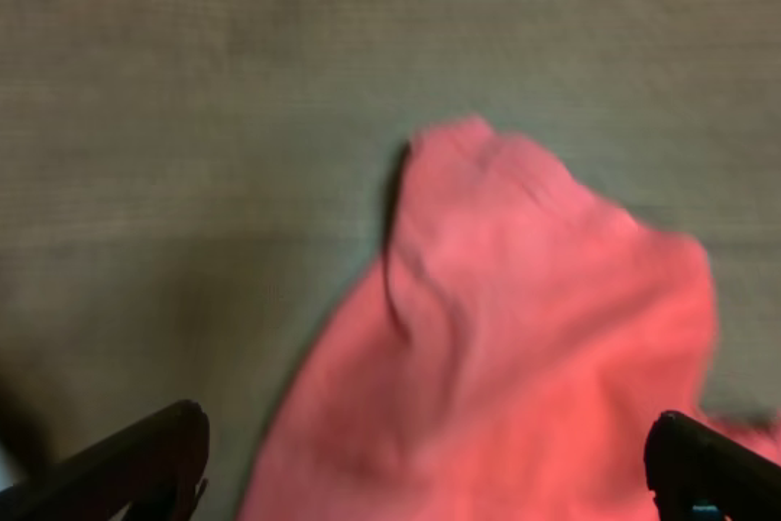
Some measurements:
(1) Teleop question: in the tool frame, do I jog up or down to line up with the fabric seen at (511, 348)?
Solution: Down.
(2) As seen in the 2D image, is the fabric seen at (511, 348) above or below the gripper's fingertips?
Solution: Above.
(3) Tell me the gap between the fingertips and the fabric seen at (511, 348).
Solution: 145mm.
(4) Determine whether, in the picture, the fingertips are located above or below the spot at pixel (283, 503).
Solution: Above.
